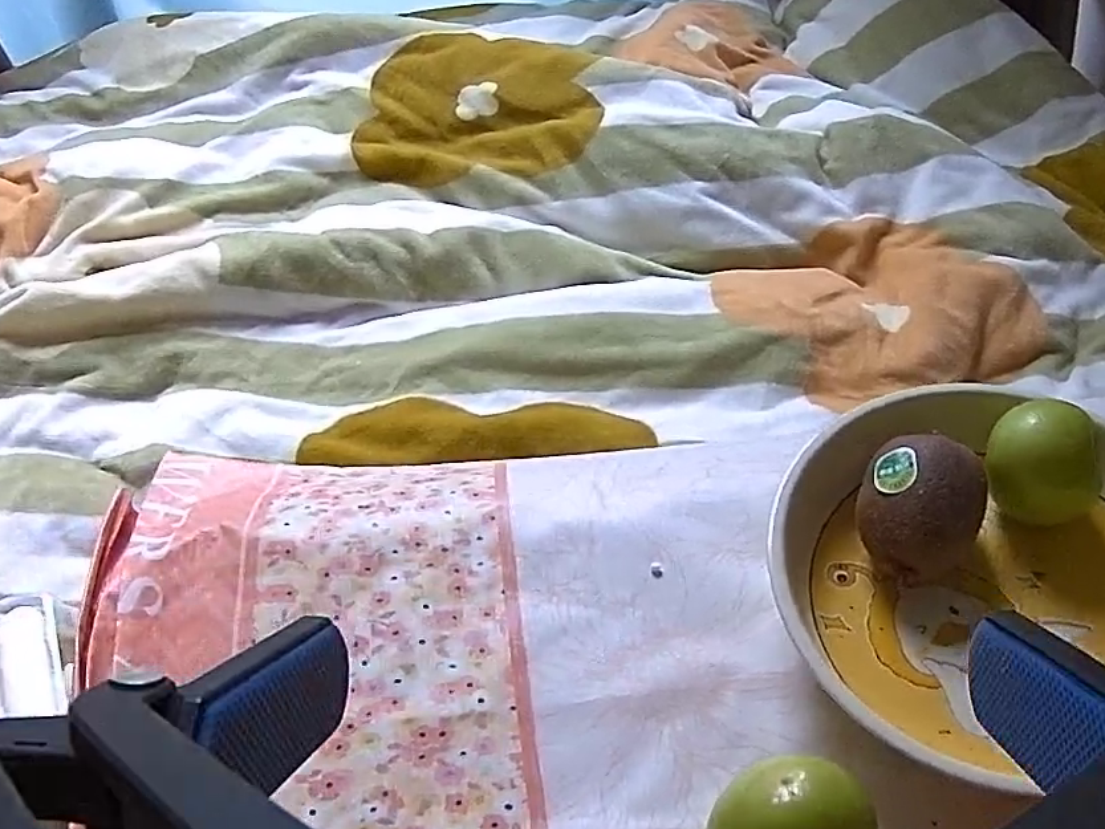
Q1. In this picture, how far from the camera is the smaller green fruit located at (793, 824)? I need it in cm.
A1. 26.6 cm

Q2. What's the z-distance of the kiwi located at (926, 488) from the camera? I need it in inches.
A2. 14.3 in

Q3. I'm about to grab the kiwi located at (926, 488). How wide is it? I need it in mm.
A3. 50 mm

